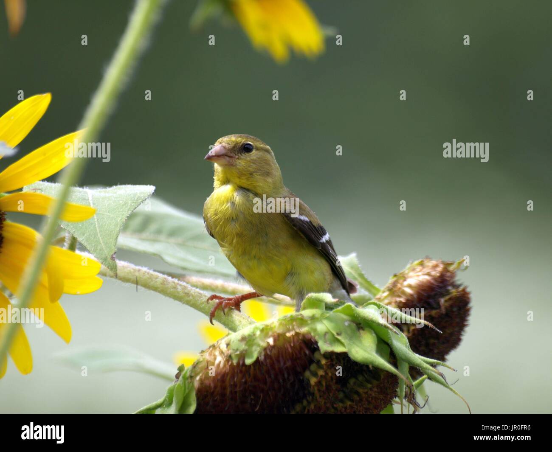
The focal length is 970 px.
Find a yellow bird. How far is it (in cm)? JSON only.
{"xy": [268, 227], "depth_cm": 44.0}
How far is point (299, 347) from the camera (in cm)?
29.7
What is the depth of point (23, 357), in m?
0.287
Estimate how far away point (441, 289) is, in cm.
33.6
